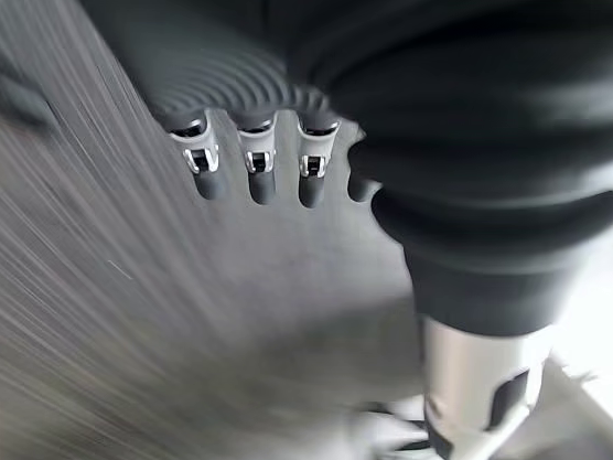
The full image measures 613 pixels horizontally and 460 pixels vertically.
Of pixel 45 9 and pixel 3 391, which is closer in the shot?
pixel 45 9

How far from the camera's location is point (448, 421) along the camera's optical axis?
0.260 ft

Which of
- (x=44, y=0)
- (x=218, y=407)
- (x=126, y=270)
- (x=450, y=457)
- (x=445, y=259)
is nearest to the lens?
(x=445, y=259)

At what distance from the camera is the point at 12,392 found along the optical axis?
0.844 m

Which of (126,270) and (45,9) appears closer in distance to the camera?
(45,9)

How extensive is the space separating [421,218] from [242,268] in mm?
812

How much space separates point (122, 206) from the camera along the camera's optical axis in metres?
0.670

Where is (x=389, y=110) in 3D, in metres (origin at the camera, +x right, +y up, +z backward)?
(0.014, 0.019, -0.059)

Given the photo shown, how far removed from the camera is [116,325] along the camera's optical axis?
2.716 feet

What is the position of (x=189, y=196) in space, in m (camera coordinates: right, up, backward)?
(-0.230, 0.063, -0.698)

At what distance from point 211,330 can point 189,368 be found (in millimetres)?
175

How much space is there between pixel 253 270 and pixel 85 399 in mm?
608

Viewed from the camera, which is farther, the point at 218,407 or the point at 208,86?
the point at 218,407

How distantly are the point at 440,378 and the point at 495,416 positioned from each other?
13 mm

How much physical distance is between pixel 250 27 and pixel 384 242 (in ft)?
3.036

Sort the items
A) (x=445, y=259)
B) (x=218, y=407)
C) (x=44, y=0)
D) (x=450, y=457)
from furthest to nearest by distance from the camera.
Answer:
1. (x=218, y=407)
2. (x=44, y=0)
3. (x=450, y=457)
4. (x=445, y=259)

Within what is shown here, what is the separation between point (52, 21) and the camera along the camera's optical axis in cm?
49.1

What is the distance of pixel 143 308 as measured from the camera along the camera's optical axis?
82.2cm

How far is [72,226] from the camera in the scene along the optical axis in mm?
660

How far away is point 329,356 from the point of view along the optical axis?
1.218 m

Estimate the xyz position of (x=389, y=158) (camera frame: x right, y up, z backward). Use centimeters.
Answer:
(1.5, 1.2, -6.2)

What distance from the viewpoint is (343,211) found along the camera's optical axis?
2.779 ft

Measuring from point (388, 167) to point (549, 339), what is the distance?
46 mm
